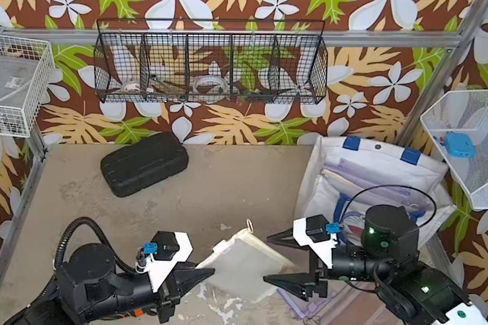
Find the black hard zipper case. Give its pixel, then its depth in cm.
(164, 154), 114.3 cm
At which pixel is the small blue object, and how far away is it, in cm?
(458, 144), 87.3 cm
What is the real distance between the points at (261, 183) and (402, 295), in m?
0.66
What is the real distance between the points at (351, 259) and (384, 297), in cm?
7.2
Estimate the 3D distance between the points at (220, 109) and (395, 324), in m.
0.73
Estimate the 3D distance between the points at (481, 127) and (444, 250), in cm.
35.5
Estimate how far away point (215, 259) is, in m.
0.58
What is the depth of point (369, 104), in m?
1.15
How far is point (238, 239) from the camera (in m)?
0.56
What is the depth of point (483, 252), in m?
0.90
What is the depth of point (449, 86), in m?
1.04
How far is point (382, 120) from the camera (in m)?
1.18
